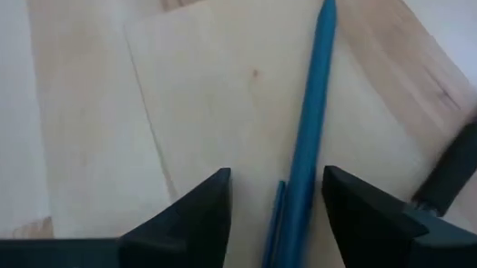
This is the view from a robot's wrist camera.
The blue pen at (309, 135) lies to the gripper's right.
